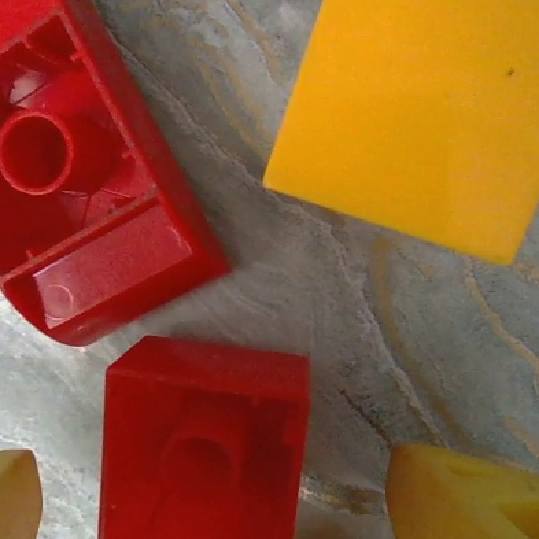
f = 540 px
Q: Would pulling the small red lego at (x=205, y=456) toward the yellow lego at (x=454, y=78) mean dragging it to the left in the image?
A: No
Q: Pulling a blind down over this picture from the top, which disappears first: the small red lego at (x=205, y=456) or the yellow lego at (x=454, y=78)?
A: The yellow lego
Q: Which way should the camera turn, right or left, for the yellow lego at (x=454, y=78) to still be visible after whatever is at the centre of the current view has left the frame?
A: Right
Q: Starting at the curved red lego at (x=58, y=222) in the picture, which horizontal direction leads toward the small red lego at (x=205, y=456), right or left?
A: Right
